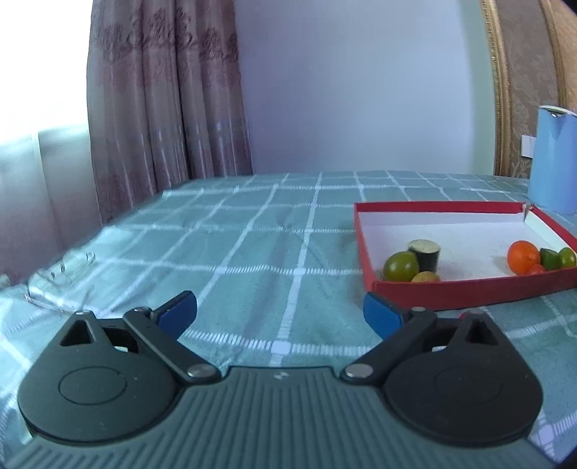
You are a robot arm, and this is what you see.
**Question:** How far from the camera would you say the surface at x=401, y=55 is?
[1] 16.8 in
[2] 8.0 in
[3] 3.8 in
[4] 35.6 in
**Answer:** 4

**Question:** How far from the camera would you say the large teal checked tablecloth near x=252, y=231 is?
[1] 15.1 in
[2] 10.5 in
**Answer:** 1

**Question:** How far from the camera would you say the surface at x=368, y=270 is?
[1] 8.5 in
[2] 4.3 in
[3] 2.2 in
[4] 16.9 in
**Answer:** 1

**Question:** How far from the camera would you say the surface at x=145, y=290 is?
[1] 19.1 in
[2] 3.0 in
[3] 5.5 in
[4] 10.3 in
**Answer:** 4

**Question:** How far from the camera would you say the surface at x=302, y=314 is?
[1] 8.5 in
[2] 15.8 in
**Answer:** 1

